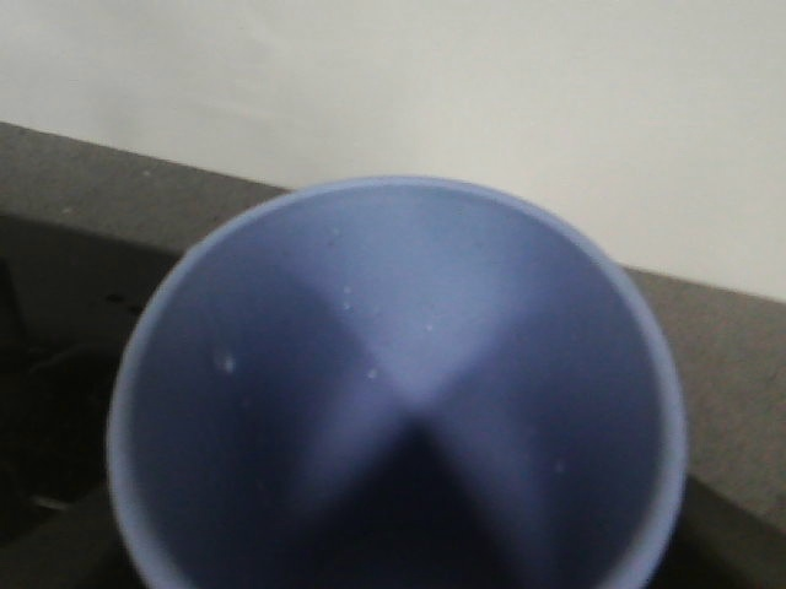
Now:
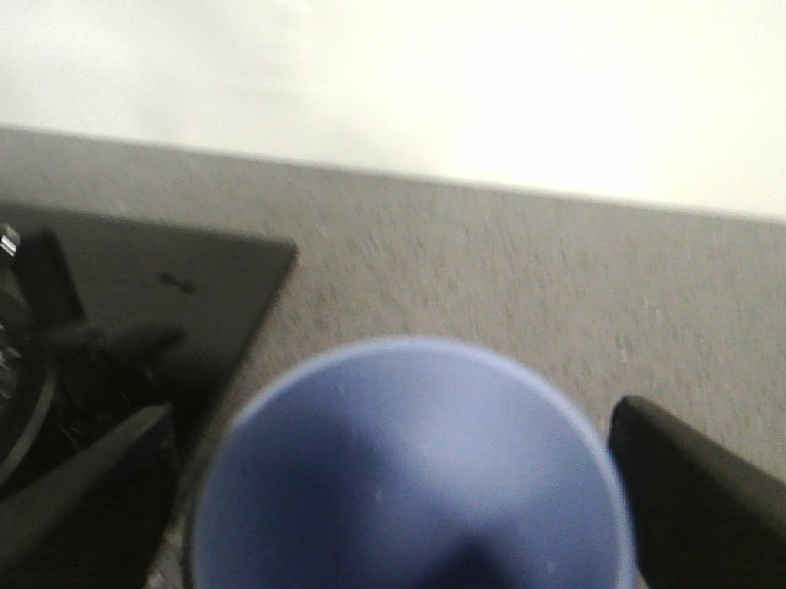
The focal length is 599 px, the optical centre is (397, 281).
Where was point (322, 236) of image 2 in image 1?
hidden
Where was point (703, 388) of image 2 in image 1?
hidden
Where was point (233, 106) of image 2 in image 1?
[194, 118]
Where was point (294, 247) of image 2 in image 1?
hidden
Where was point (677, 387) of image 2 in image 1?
hidden
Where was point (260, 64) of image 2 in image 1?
[227, 82]
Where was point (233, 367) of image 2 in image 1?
hidden
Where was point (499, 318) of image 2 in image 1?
hidden
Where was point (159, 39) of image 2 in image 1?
[122, 44]
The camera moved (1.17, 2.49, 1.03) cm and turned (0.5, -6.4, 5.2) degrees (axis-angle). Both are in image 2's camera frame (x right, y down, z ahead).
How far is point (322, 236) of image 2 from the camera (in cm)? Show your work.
Match in image 1: hidden, so can't triangulate
Depth: about 36.2 cm
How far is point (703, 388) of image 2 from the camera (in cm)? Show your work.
Match in image 1: hidden, so can't triangulate
Depth: about 28.3 cm
